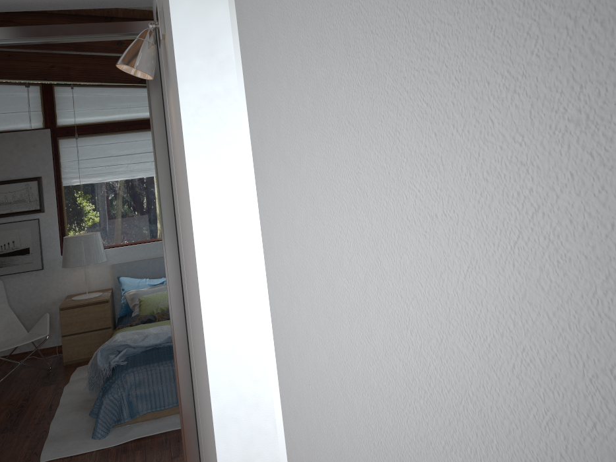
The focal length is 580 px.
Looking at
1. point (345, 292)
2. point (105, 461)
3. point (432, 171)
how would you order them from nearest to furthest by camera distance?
1. point (432, 171)
2. point (345, 292)
3. point (105, 461)

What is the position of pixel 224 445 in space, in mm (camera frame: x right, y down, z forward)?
(-206, 520, 1546)

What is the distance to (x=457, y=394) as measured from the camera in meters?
0.25

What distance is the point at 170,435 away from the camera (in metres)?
3.65

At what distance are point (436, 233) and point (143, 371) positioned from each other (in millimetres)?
3960

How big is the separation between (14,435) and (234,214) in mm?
3229

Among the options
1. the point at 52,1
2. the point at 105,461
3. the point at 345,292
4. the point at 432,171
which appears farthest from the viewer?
the point at 105,461

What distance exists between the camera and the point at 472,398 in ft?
0.78

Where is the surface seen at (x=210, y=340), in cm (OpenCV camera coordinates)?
(-25, 27, 152)

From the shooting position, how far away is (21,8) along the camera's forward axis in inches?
83.3

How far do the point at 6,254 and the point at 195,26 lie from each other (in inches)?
199

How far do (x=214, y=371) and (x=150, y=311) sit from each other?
3.97 meters

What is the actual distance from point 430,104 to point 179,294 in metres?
2.12

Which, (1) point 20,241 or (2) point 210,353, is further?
(1) point 20,241

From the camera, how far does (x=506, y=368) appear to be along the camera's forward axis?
0.21m

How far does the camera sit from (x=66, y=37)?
2.09 m

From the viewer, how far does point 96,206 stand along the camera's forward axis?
239 inches

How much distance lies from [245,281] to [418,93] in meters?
1.33

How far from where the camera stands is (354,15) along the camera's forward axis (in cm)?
28

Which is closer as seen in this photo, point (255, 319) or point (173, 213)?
point (255, 319)

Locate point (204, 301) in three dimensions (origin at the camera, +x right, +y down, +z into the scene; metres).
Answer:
(-0.26, 0.17, 1.51)

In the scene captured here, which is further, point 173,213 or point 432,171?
point 173,213

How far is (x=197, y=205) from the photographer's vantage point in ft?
4.87
